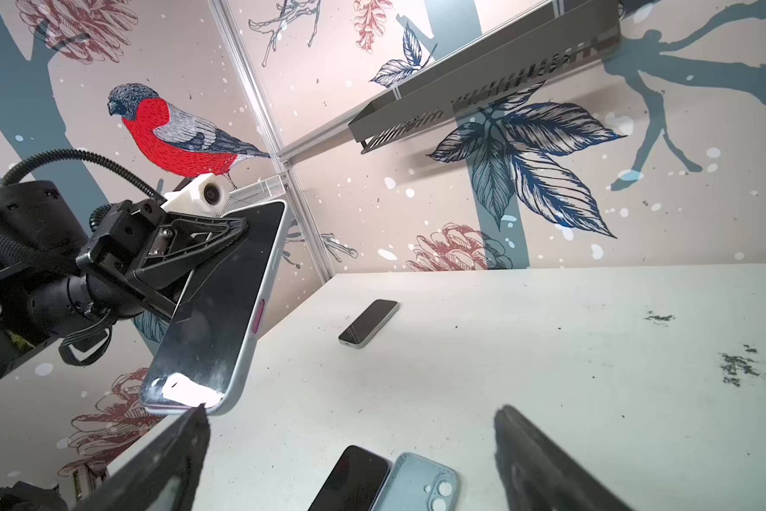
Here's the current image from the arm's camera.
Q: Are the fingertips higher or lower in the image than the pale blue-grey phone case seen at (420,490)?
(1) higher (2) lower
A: 1
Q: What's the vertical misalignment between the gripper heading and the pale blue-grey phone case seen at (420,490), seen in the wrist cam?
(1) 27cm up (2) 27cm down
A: 2
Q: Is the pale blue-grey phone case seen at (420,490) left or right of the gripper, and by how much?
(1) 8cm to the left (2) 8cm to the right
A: 2
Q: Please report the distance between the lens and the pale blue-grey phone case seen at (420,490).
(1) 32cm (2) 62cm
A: 1
